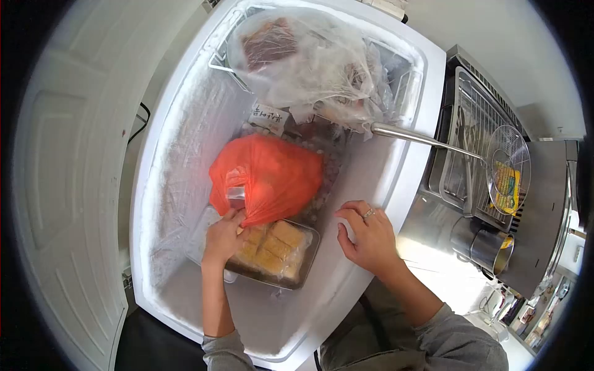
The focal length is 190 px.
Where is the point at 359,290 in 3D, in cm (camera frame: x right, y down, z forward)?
(11.1, 20.3, 30.9)

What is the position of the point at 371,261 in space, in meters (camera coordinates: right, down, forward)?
(0.110, 0.122, 0.265)

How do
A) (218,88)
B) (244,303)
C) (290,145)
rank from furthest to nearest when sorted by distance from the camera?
(244,303) → (290,145) → (218,88)

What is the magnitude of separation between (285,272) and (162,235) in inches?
13.56

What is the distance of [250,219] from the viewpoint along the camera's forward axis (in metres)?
0.421

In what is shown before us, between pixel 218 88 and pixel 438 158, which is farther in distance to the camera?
pixel 218 88

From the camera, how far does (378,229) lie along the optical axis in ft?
0.864

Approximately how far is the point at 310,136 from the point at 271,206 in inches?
15.50

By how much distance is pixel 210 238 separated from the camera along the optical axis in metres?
0.348

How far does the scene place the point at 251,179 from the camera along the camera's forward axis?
0.419 m

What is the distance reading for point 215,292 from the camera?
0.990ft

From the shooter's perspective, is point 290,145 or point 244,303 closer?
point 290,145

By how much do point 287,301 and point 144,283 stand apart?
452 mm

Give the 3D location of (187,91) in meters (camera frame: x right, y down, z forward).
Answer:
(-0.212, -0.172, 0.275)

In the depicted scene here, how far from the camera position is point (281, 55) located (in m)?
0.252

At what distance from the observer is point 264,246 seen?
479mm

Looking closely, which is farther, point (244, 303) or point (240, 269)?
point (244, 303)

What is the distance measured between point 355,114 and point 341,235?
0.652 ft

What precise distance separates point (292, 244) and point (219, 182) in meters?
0.254

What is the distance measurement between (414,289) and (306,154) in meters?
0.403

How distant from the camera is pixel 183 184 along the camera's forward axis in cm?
40.8

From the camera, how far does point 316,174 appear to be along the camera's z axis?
51.4 cm

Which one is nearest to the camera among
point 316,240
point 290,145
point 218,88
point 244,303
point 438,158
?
point 438,158
